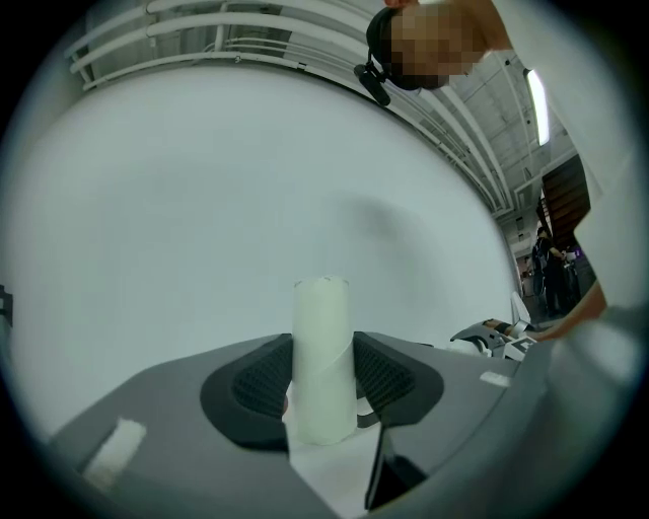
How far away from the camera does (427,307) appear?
1.269ft

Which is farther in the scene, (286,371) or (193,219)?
(193,219)

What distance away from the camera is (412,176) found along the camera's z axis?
0.621 meters

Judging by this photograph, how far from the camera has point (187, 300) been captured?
185 mm

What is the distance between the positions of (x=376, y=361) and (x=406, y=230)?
0.461 m

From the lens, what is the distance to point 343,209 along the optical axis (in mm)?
368

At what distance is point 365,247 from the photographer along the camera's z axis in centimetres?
35.8

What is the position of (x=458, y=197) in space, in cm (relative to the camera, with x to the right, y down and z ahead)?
(103.7, -46.9, 91.9)

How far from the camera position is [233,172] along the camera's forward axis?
28.2 centimetres

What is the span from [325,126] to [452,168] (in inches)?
64.02

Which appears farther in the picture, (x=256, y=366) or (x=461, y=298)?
(x=461, y=298)

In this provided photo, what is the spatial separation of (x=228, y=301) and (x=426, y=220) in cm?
67.6

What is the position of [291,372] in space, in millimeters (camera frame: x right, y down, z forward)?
(-25, 87, 98)

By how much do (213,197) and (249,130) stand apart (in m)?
0.264

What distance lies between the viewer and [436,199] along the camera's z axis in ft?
2.183

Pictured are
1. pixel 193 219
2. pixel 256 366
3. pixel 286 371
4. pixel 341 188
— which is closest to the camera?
pixel 256 366

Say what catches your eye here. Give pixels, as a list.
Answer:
- bare tube (321, 324)

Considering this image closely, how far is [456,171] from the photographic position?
1281 millimetres
